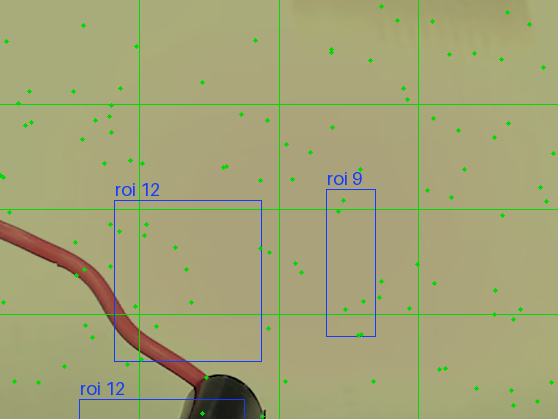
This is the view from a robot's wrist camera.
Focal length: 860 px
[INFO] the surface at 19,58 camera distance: 26.4 cm
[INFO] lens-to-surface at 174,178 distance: 24.9 cm
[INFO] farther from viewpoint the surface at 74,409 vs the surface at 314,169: the surface at 314,169
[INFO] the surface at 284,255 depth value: 24.6 cm
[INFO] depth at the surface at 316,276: 24.3 cm
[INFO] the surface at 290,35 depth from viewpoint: 28.2 cm
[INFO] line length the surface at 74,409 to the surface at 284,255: 7.6 cm
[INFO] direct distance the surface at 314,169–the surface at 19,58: 10.4 cm
